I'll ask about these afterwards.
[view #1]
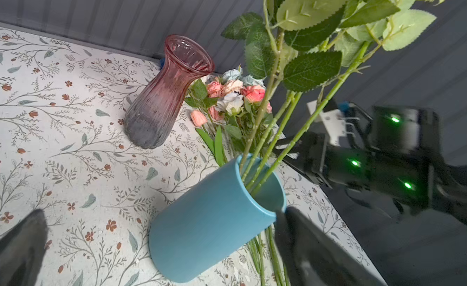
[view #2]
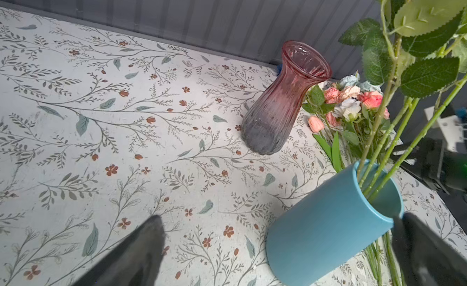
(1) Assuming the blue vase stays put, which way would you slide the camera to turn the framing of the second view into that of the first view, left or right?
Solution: right
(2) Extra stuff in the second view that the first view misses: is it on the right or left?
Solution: left
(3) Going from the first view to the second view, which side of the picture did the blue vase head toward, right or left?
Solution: right
